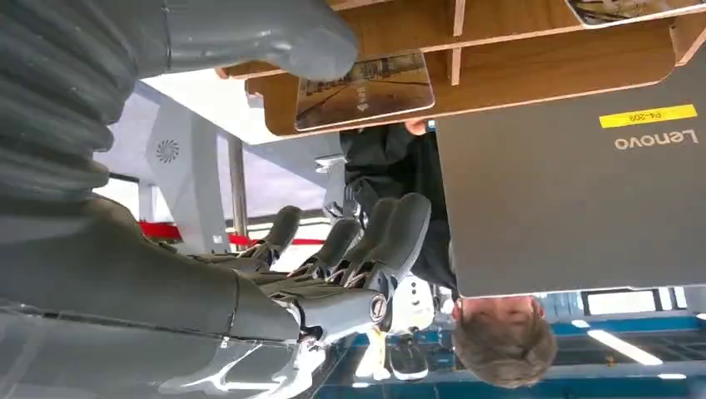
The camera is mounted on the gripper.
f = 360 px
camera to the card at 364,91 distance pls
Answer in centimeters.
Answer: about 14.6cm
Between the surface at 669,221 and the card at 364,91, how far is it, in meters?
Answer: about 0.292m
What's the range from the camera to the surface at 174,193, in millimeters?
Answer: about 1356mm
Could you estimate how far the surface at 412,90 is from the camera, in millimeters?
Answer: about 140mm
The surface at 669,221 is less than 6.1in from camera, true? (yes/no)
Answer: no
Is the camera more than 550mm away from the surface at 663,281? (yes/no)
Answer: no
